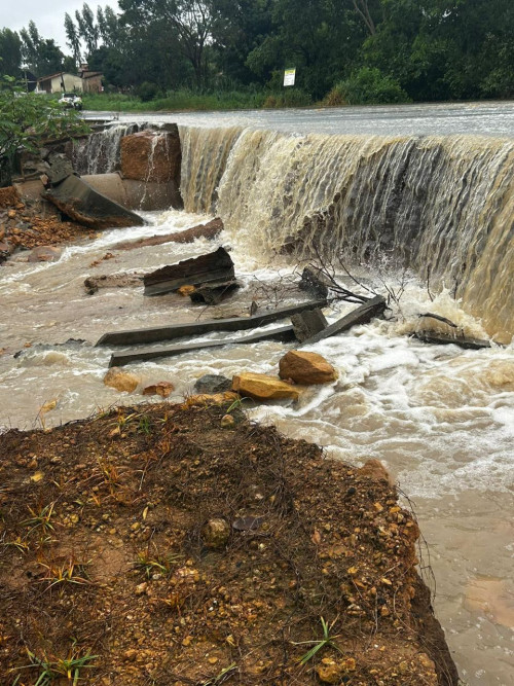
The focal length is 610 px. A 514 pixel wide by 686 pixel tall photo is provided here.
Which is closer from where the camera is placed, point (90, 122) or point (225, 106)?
point (90, 122)

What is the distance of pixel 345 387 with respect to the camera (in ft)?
17.2

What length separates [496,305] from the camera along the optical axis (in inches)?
247

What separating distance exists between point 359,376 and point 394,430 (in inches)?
37.9

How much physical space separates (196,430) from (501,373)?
2.77 metres

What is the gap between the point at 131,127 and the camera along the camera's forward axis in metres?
16.3

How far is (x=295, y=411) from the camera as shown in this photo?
4.88 meters

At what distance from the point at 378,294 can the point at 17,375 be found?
3.94 metres

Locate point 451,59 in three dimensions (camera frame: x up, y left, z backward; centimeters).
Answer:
(1144, -786, -2448)

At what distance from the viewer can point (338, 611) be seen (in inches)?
95.6

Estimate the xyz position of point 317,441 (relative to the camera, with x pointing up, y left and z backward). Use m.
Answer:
(-0.71, -0.43, -4.38)

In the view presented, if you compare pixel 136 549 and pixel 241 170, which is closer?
pixel 136 549

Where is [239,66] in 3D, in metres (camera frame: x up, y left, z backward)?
(17.79, 1.16, -39.06)

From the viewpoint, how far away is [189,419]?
4.00 m

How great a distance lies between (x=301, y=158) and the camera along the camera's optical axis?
32.8 feet

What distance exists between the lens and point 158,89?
44125mm

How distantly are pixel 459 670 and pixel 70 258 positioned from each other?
9.80 metres

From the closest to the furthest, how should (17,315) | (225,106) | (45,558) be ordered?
(45,558) → (17,315) → (225,106)

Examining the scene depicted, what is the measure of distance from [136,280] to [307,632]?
7.18 meters

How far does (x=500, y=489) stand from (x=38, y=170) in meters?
13.0

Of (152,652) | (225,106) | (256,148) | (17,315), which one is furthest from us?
(225,106)

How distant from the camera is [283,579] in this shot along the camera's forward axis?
8.59 ft
